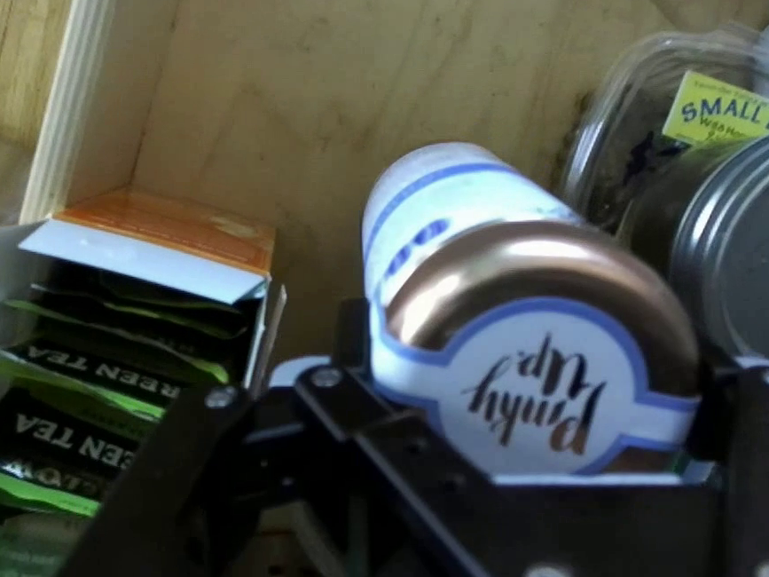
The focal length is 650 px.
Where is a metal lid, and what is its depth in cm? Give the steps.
Location: (510, 261)
Edges: (415, 271), (689, 321)
Apparent span = √((689 - 415)² + (321 - 271)²) = 279 px
Actual span ≈ 5.5 cm
Distance from the camera = focal length · actual span / apparent span = 650 · 5.5 / 279 = 12.8 cm
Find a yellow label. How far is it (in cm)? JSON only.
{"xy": [718, 112], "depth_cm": 25.2}
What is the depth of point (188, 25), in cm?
27.9
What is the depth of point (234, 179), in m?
0.295
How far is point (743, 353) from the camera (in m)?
0.206
